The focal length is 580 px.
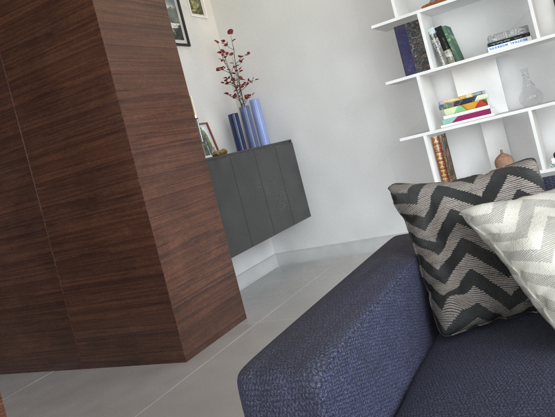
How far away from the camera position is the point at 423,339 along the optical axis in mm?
1444

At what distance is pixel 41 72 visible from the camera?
291 centimetres

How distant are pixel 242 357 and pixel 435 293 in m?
1.42

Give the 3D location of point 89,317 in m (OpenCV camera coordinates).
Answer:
(-0.97, 0.55, 3.09)

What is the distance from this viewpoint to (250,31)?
422 centimetres

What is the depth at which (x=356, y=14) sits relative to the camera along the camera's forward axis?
3.82 meters

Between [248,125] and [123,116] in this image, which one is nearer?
[123,116]

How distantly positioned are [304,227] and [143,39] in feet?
6.40

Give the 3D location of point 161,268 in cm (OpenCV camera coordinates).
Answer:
(-55, 28, 280)

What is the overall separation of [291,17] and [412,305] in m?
3.08

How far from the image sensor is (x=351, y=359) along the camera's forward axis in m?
1.09

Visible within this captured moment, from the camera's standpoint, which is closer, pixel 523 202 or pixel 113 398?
pixel 523 202

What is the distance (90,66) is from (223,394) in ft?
5.26

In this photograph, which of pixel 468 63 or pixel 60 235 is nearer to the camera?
pixel 60 235

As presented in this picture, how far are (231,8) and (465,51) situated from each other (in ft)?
5.79

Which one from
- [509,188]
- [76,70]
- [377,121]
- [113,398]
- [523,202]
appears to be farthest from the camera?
[377,121]

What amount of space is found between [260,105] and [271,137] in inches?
10.2

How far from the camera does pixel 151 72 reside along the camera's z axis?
2.95m

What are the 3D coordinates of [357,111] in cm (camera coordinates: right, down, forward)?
(55, -67, 397)

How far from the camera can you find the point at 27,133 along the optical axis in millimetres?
3046

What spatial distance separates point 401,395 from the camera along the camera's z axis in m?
1.26

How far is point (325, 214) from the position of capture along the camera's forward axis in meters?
4.25

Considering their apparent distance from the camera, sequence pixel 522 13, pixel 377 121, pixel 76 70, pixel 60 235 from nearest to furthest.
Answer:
pixel 76 70
pixel 60 235
pixel 522 13
pixel 377 121
